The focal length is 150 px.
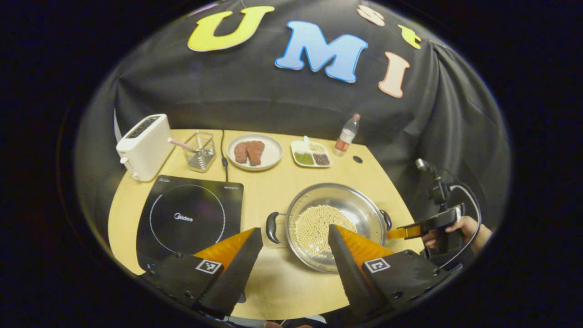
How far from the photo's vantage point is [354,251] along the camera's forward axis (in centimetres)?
8.7

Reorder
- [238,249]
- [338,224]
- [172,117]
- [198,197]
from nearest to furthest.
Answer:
[238,249] → [198,197] → [338,224] → [172,117]

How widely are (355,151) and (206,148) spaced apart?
0.71 meters

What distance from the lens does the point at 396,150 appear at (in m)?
0.74

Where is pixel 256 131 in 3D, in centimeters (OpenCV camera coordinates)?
(-16.7, -18.1, 66.2)

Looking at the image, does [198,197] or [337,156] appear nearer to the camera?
[198,197]

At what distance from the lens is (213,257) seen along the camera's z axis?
75 millimetres

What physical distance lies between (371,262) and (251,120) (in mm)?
667

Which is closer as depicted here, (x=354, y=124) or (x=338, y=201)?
(x=338, y=201)

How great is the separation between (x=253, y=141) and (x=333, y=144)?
1.329 ft

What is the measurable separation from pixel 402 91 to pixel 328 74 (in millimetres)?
438

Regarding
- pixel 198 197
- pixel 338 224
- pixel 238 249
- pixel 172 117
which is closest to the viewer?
pixel 238 249

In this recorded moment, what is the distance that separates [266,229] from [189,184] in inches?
9.65

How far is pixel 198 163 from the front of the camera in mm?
393

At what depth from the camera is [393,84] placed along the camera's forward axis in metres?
0.48

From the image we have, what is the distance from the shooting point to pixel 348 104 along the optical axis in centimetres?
58.0

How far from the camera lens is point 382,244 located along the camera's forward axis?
27.0 centimetres

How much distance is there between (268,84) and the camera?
494mm

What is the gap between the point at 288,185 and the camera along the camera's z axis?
459 mm

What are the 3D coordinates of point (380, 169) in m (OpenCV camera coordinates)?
(0.457, 0.025, 0.653)

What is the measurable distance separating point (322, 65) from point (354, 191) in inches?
21.39

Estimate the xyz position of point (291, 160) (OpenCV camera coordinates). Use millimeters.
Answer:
(-2, -23, 561)

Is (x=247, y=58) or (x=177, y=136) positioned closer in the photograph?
(x=247, y=58)
